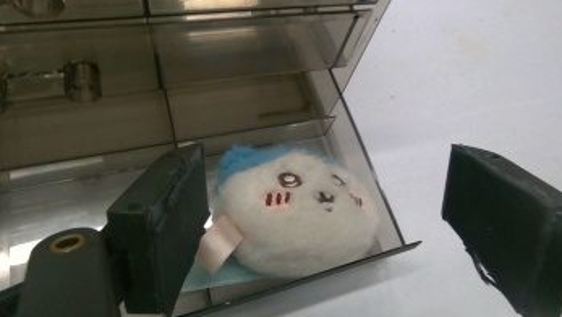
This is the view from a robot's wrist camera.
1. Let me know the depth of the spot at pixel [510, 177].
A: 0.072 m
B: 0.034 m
A
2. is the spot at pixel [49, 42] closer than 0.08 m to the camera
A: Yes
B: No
B
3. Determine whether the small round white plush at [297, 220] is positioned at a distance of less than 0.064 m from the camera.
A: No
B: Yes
A
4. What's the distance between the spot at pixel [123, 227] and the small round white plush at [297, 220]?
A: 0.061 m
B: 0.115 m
A
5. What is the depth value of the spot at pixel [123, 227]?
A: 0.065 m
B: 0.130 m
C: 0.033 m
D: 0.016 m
A
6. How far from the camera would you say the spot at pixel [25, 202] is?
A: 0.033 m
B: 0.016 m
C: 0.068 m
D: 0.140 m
D
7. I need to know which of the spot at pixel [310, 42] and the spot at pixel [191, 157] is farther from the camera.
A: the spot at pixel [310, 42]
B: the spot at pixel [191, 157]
A
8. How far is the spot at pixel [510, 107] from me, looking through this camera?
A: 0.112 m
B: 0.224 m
B
